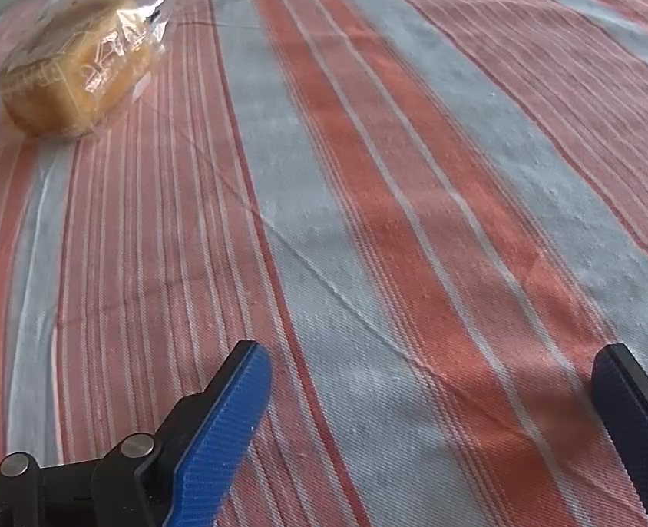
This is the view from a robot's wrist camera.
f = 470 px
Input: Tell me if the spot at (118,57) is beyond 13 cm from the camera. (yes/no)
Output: yes
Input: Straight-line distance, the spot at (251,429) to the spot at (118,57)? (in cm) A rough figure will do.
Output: About 19 cm.
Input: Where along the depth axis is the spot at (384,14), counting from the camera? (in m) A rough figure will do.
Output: It's about 0.24 m away.
